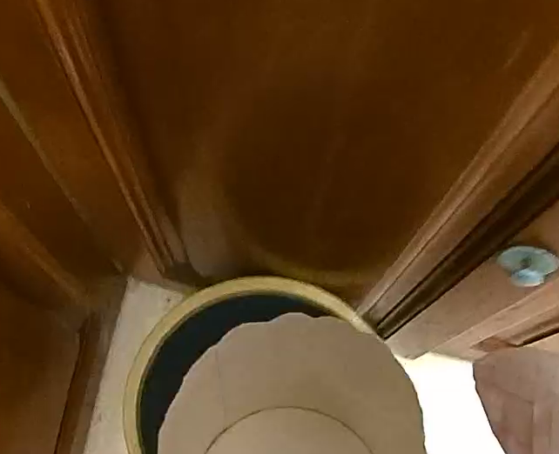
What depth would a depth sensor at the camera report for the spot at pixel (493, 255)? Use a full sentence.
Looking through the camera, the spot at pixel (493, 255) is about 307 millimetres away.
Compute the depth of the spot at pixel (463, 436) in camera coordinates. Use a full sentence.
From the look of it, the spot at pixel (463, 436) is 582 millimetres from the camera.
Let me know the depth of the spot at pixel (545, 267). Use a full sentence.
The distance between the camera and the spot at pixel (545, 267) comes out to 299 millimetres.
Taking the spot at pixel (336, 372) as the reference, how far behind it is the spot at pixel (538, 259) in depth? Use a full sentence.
From the camera, the spot at pixel (538, 259) is more distant than the spot at pixel (336, 372) by 192 millimetres.
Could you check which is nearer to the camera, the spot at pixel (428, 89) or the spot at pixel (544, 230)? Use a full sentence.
Of the spot at pixel (428, 89) and the spot at pixel (544, 230), the camera is closer to the spot at pixel (428, 89).
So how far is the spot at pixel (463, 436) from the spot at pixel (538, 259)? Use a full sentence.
Taking depth into account, the spot at pixel (463, 436) and the spot at pixel (538, 259) are 374 millimetres apart.
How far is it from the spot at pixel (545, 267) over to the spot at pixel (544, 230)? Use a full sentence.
The segment joining the spot at pixel (545, 267) and the spot at pixel (544, 230) has a length of 42 millimetres.
